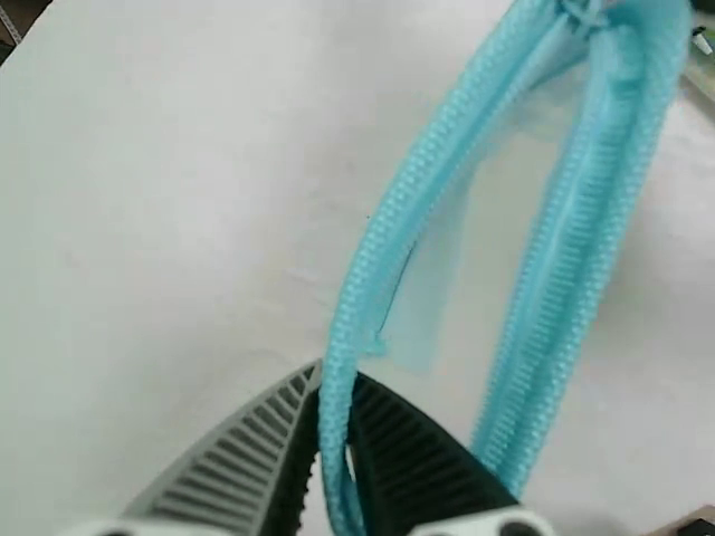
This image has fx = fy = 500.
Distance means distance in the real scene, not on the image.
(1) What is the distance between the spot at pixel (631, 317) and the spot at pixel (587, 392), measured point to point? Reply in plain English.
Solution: roughly 46 mm
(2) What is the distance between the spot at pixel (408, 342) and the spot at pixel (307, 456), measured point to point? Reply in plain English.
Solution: roughly 198 mm
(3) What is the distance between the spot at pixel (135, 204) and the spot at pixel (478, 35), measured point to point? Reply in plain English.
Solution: roughly 254 mm
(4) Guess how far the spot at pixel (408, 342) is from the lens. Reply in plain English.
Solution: Approximately 303 mm.
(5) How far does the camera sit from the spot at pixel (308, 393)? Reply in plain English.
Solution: Its depth is about 118 mm.
